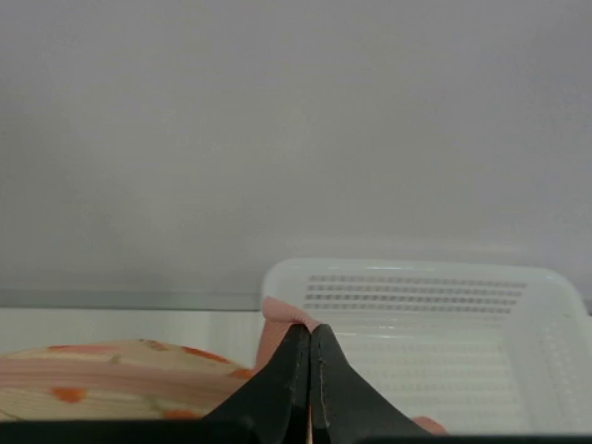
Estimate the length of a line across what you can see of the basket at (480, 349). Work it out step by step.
Physical span ~ 17.5 cm
Opposite edges: (438, 421), (443, 263)
Apparent span = sqrt((443 - 438)**2 + (421 - 263)**2) = 158 px
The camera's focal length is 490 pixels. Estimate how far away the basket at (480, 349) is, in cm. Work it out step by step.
Depth = focal length * physical span / apparent span = 490 * 17.5 / 158 = 54.3 cm
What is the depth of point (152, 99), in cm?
34.1
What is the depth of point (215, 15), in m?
0.294
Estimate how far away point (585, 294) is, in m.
0.652
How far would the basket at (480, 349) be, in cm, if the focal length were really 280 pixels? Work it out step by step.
Depth = focal length * physical span / apparent span = 280 * 17.5 / 158 = 31.0 cm
